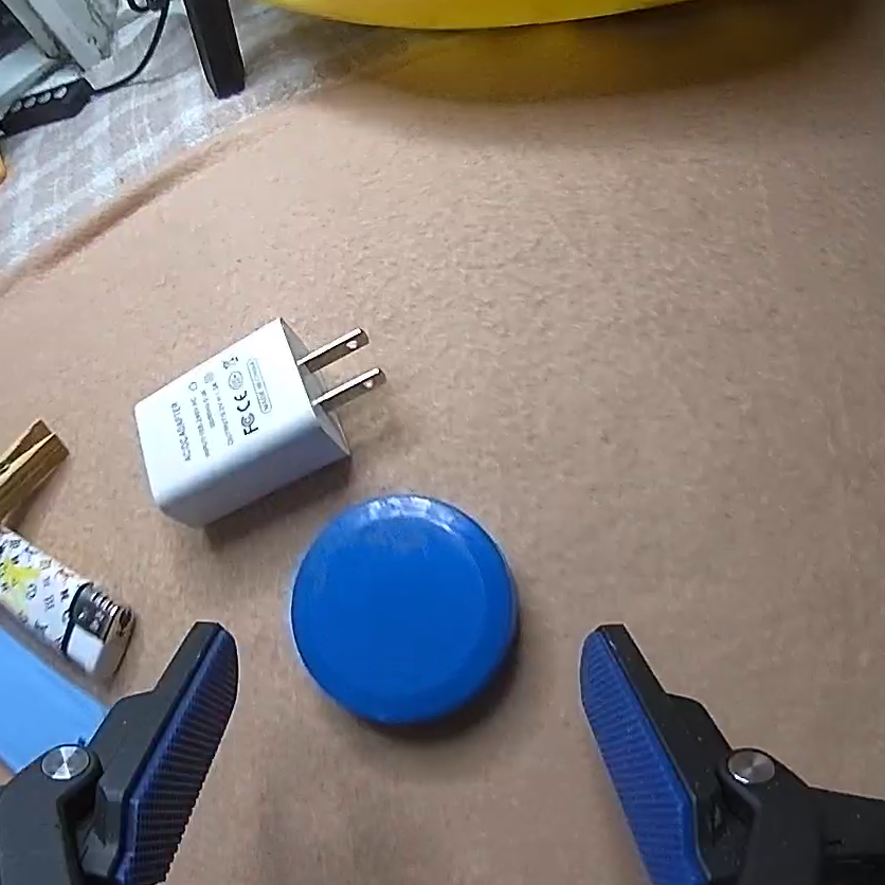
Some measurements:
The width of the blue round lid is 1.9 inches.
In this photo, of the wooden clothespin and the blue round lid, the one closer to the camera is the blue round lid.
